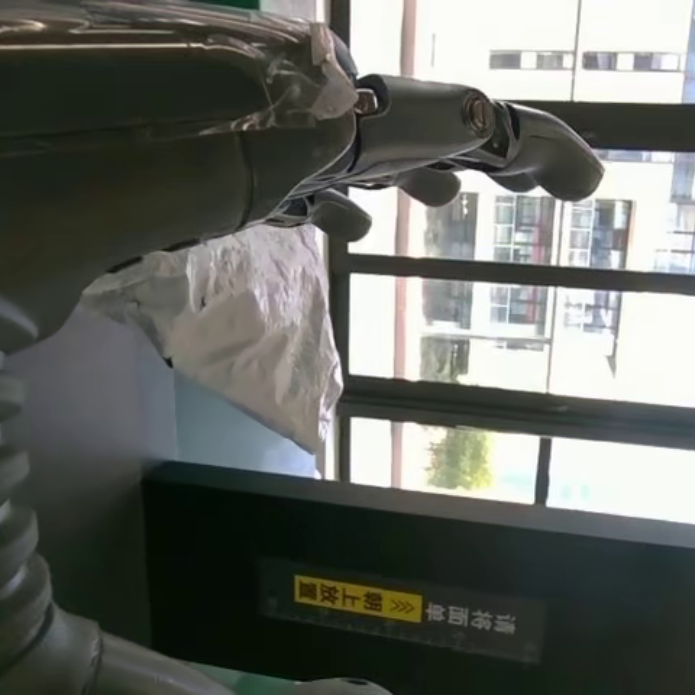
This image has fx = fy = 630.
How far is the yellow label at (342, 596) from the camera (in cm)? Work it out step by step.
Actual span ≈ 8.6 cm
Edge pixels: (295, 588), (422, 610)
Span in the image = √((422 - 295)² + (610 - 588)²) = 129 px
Distance = focal length · actual span / span in the image = 630 · 8.6 / 129 = 42.0 cm
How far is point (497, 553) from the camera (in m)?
0.38
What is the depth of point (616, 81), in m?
1.91
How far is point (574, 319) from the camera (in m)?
2.04
